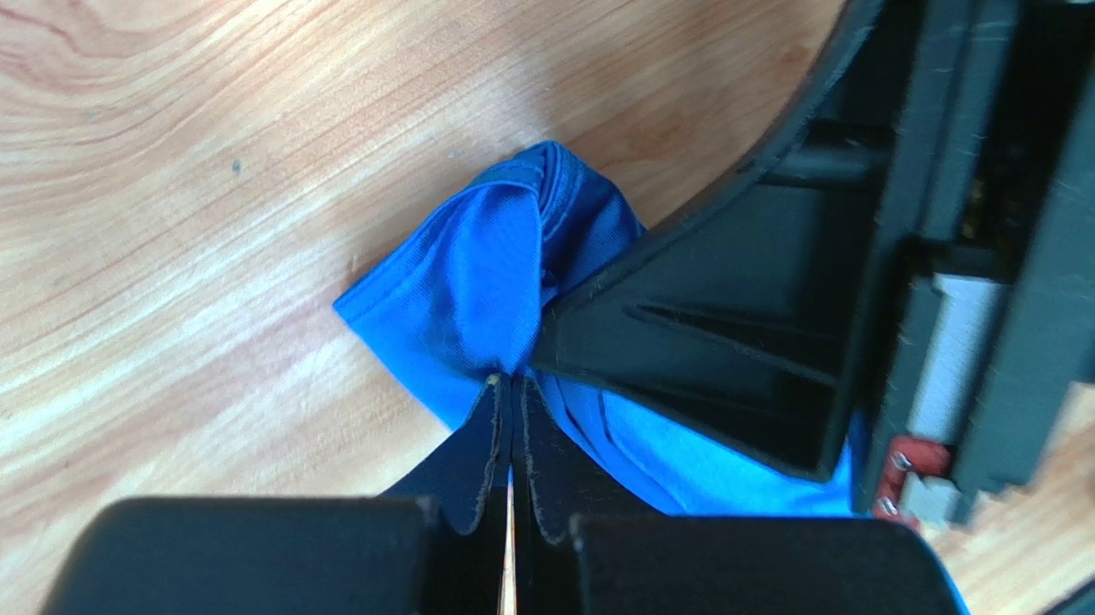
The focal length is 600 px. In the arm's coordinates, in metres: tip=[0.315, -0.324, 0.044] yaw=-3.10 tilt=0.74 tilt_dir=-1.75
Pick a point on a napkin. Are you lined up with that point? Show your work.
Napkin: at (472, 277)
Going straight down, the gripper lands at: (492, 364)
Gap right in the picture: about -0.008 m
Gap up in the picture: about 0.028 m
Picture right, in the arm's axes = (cos(yaw), sin(yaw)) = (cos(-3.10), sin(-3.10)) = (-0.999, -0.042)
Picture up, in the arm's axes = (-sin(yaw), cos(yaw)) = (0.042, -0.999)
Move = gap right * picture right + gap up * picture up = -0.008 * (-0.999, -0.042) + 0.028 * (0.042, -0.999) = (0.009, -0.028) m
Goal = tip + move = (0.315, -0.324) + (0.009, -0.028) = (0.324, -0.352) m
Distance to move = sqrt(0.009^2 + (-0.028)^2) = 0.029 m
Lined up (within 0.02 m)? 0.029 >= 0.02, so no
